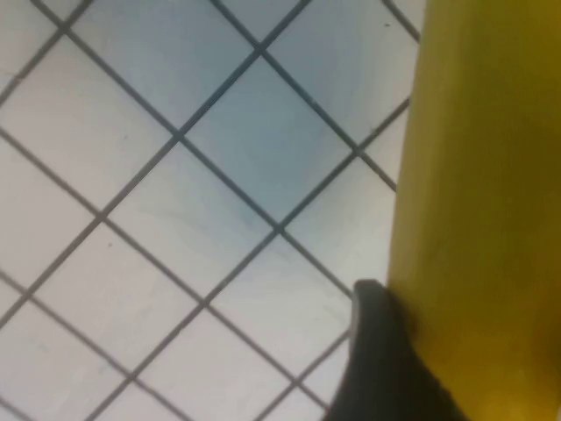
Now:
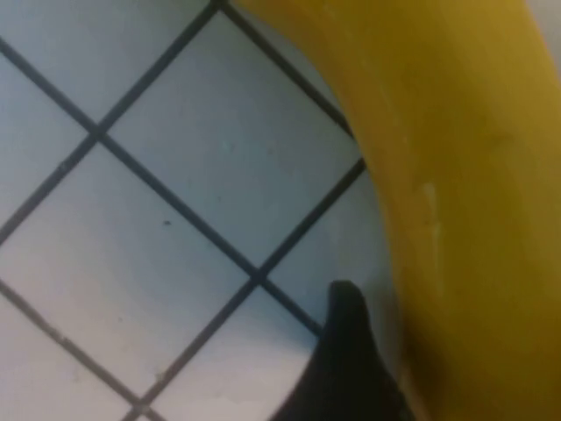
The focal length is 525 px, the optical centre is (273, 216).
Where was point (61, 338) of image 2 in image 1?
[309, 103]
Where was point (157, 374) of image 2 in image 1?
[365, 130]
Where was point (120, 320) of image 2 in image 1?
[345, 93]
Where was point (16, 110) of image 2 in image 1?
out of view
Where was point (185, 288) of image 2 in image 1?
[386, 73]
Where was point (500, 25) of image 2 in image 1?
out of view
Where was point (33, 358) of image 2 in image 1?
[292, 115]
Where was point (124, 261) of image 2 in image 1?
[350, 54]
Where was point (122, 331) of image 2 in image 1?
[346, 101]
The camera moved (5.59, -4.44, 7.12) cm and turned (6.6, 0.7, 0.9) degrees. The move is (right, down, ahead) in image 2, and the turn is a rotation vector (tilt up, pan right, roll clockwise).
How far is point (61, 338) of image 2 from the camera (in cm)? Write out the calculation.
Match in image 1: (309, 103)
Lens distortion: small
Without the rotation = (309, 103) rotated by (-6.6, -0.7, -0.9) degrees = (301, 165)
Parallax in x = 301 - 61 = 240 px
Pixels from centre = 301 - 273 = 28 px
Depth = (focal length * move right - pixels from centre * move ahead) / parallax = (525 * 5.59 - 28 * 7.12) / 240 = (2934.75 - 199.36) / 240 = 2735.39 / 240 = 11.4 cm
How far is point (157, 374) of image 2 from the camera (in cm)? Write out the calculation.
Match in image 1: (365, 130)
Lens distortion: small
Without the rotation = (365, 130) rotated by (-6.6, -0.7, -0.9) degrees = (356, 190)
Parallax in x = 356 - 157 = 199 px
Pixels from centre = 356 - 273 = 83 px
Depth = (focal length * move right - pixels from centre * move ahead) / parallax = (525 * 5.59 - 83 * 7.12) / 199 = (2934.75 - 590.96) / 199 = 2343.79 / 199 = 11.8 cm
